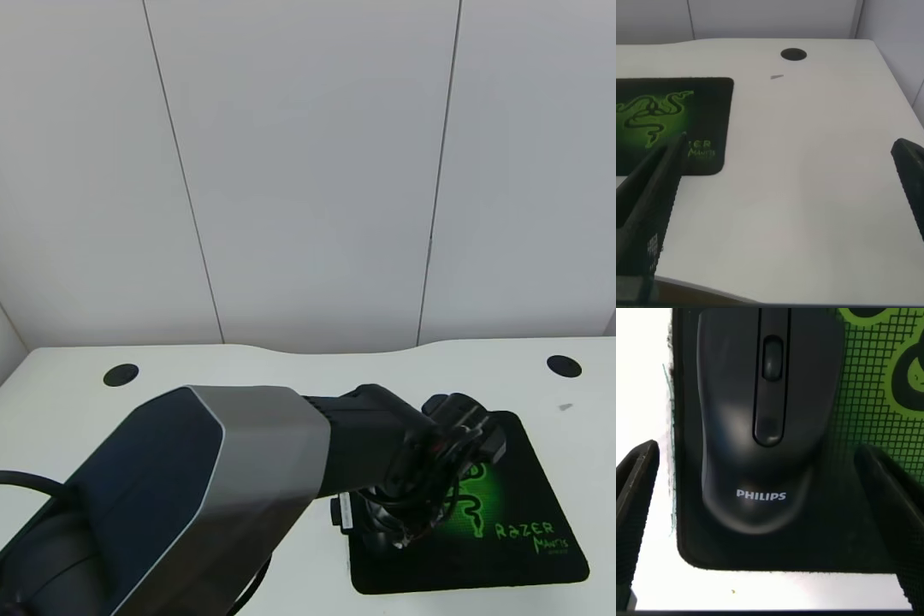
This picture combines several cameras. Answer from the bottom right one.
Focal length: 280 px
How much distance separates the camera from the black mouse at (760, 410)?

Estimated at 0.098 m.

distance camera point (763, 575)

0.172 m or so.

Quick one: point (811, 515) or point (801, 411), which is farther out from the camera?

It's point (811, 515).

Range to point (923, 565)?

About 0.085 m.

Need to know how much deeper point (825, 436) is than point (923, 595).

It's 0.061 m deeper.

what depth is point (842, 380) at

Somewhere near 0.139 m.

